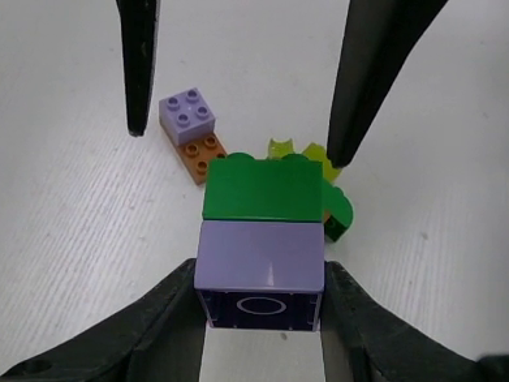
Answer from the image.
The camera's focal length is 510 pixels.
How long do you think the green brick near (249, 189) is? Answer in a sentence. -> The true length of the green brick near (249, 189), not its pixel size, is 3.0 cm.
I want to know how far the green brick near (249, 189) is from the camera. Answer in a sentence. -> The distance from the camera to the green brick near (249, 189) is 13.5 cm.
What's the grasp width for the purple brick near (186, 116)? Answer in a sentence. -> The true width of the purple brick near (186, 116) is 3.6 cm.
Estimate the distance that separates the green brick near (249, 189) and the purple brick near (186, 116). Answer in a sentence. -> The Euclidean distance from the green brick near (249, 189) to the purple brick near (186, 116) measures 25.7 cm.
